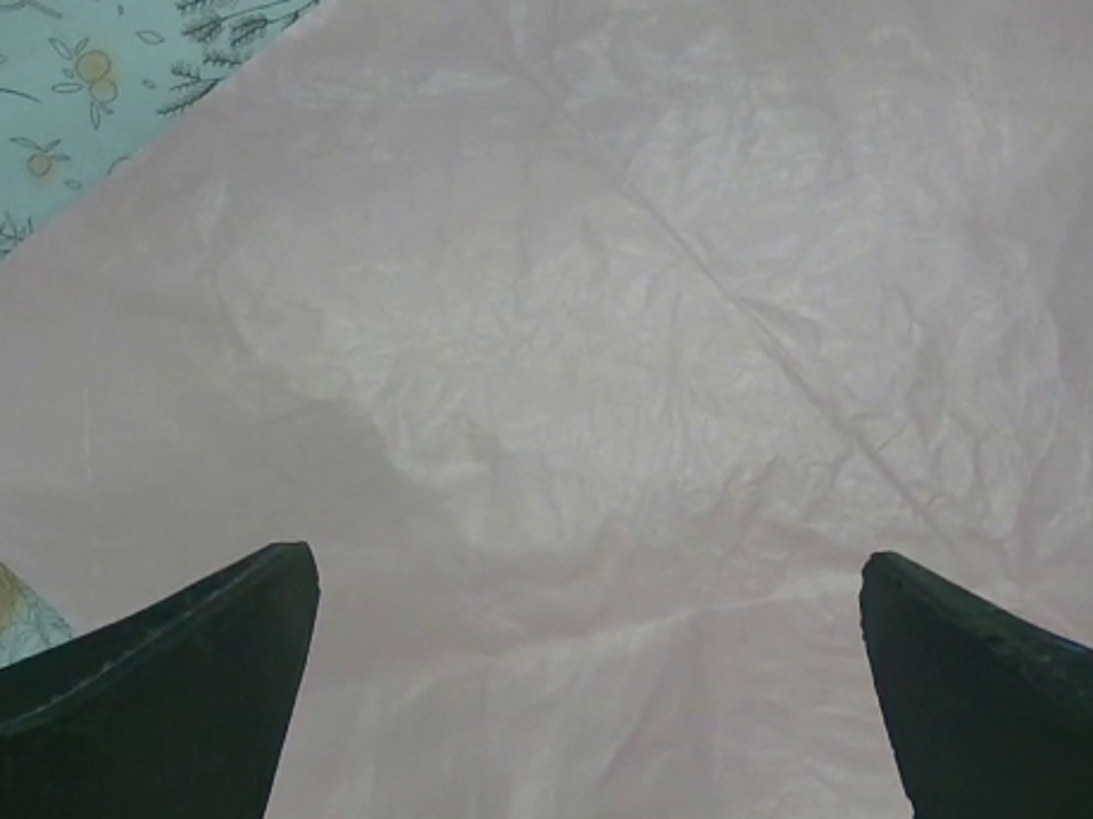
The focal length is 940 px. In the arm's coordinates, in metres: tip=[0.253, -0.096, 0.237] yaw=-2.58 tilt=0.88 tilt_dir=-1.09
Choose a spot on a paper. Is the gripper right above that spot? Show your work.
Paper: pixel (689, 244)
Where the gripper would land: (539, 504)
Offset right in the image ≈ 0.059 m
Offset up in the image ≈ 0.101 m
Image right, in the arm's axes = (cos(yaw), sin(yaw)) = (cos(-2.58), sin(-2.58)) = (-0.846, -0.533)
Image up, in the arm's axes = (-sin(yaw), cos(yaw)) = (0.533, -0.846)
Move = offset right * image right + offset up * image up = 0.059 * (-0.846, -0.533) + 0.101 * (0.533, -0.846) = (0.004, -0.117) m
New position = tip + move = (0.253, -0.096) + (0.004, -0.117) = (0.257, -0.213) m
Length of the move = sqrt(0.004^2 + (-0.117)^2) = 0.117 m
Lined up (within 0.02 m)? 0.117 >= 0.02, so no
